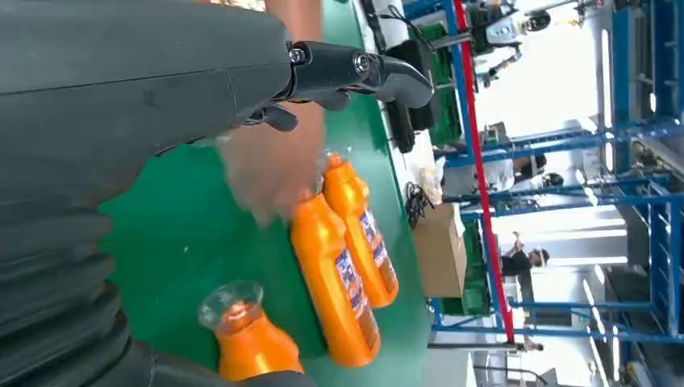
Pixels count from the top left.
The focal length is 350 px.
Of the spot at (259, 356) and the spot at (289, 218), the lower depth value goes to the spot at (259, 356).
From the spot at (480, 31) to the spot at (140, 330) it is 416.2 centimetres.
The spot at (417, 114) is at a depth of 101.8 centimetres.
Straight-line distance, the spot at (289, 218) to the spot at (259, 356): 20.1 centimetres.
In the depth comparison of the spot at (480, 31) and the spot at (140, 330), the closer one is the spot at (140, 330).
